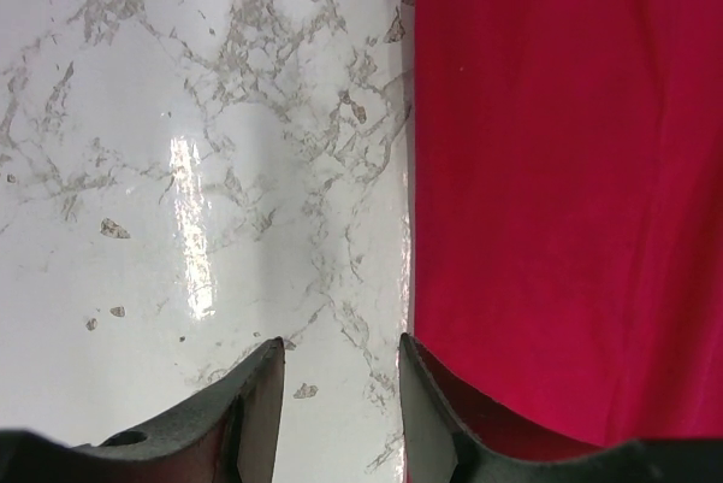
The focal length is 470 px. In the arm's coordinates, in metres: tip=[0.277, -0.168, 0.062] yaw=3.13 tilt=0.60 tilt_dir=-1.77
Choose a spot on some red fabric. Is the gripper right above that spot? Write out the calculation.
Red fabric: pixel (569, 117)
Going straight down, the gripper lands at: (325, 298)
Offset right in the picture ≈ 0.095 m
Offset up in the picture ≈ 0.072 m
Picture right, in the arm's axes = (cos(yaw), sin(yaw)) = (cos(3.13), sin(3.13)) = (-1.000, 0.012)
Picture up, in the arm's axes = (-sin(yaw), cos(yaw)) = (-0.012, -1.000)
Move = offset right · picture right + offset up · picture up = 0.095 · (-1.000, 0.012) + 0.072 · (-0.012, -1.000) = (-0.096, -0.071) m
New position = tip + move = (0.277, -0.168) + (-0.096, -0.071) = (0.181, -0.239) m
Length of the move = √((-0.096)² + (-0.071)²) = 0.119 m
Lined up (within 0.02 m)? 0.119 ≥ 0.02, so no
